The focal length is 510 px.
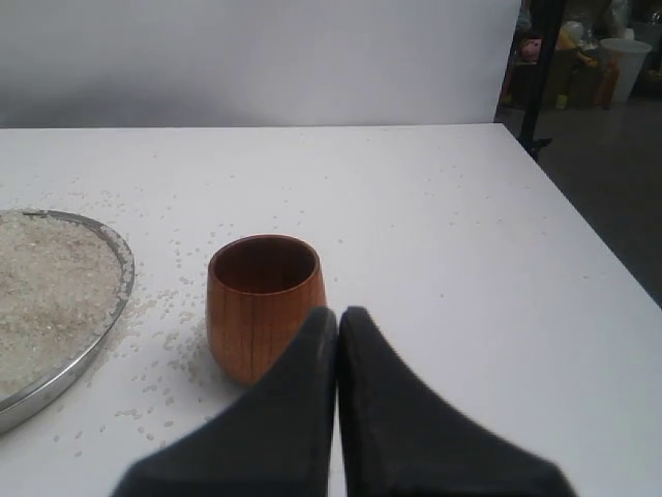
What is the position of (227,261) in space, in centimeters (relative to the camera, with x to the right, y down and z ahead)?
(-6.5, 2.1, 32.4)

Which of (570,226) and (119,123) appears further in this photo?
(119,123)

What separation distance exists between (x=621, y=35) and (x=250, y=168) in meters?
3.736

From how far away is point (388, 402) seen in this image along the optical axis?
0.078 metres

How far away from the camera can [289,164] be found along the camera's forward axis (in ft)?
1.962

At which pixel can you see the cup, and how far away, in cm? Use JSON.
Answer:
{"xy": [263, 304], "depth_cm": 28.5}

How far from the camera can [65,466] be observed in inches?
11.12

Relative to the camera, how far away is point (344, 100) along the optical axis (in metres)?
0.695

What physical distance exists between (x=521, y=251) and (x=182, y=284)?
295 millimetres

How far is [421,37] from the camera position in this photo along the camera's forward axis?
65.4 centimetres

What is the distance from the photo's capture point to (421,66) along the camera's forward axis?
67.2 centimetres

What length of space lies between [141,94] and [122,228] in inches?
11.79

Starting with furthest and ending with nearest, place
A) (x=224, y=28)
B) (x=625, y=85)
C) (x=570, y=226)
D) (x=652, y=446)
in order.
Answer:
(x=625, y=85), (x=224, y=28), (x=570, y=226), (x=652, y=446)

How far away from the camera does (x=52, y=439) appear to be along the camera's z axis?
29.6 centimetres

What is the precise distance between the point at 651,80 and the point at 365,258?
12.479ft

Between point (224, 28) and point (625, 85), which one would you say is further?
point (625, 85)

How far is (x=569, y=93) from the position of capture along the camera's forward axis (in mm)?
3225

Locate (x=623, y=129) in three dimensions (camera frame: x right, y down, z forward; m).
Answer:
(1.641, -0.549, 2.885)
